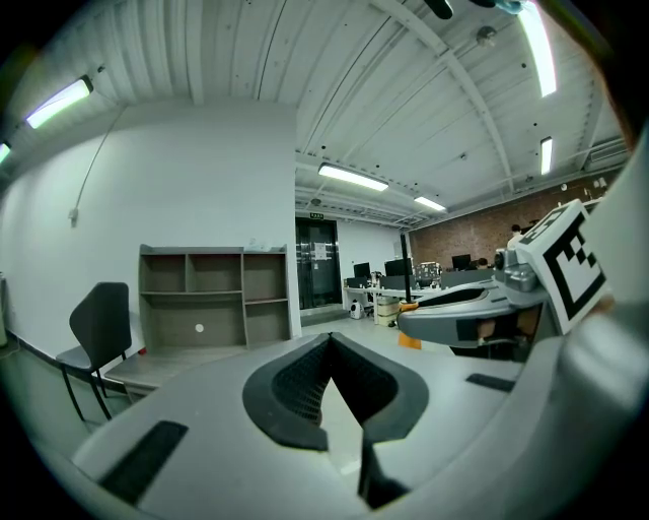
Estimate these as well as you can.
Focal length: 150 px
Operator: camera to point (397, 248) distance pls
Robot: 4.96 m
Operator: Estimate the true distance between point (285, 154) and point (379, 317).
Robot: 3.11 m
Operator: For this image, is the camera closer to point (344, 166) or not, when compared with point (288, 174)?
Robot: no
Operator: Camera distance of point (363, 316)?
Robot: 3.52 m
Operator: Which object, point (285, 154) or point (432, 277), has more distance to the camera?
Robot: point (432, 277)
Operator: Can you tell how far point (379, 317) is from the camera?
Robot: 2.94 m
